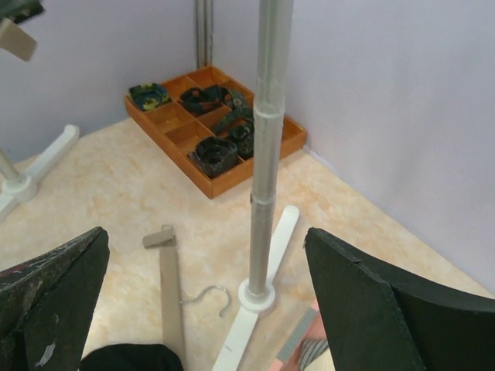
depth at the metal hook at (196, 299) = 20 in
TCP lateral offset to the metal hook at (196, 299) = Left 1 in
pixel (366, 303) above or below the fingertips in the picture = Below
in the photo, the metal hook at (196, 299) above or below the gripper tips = Below
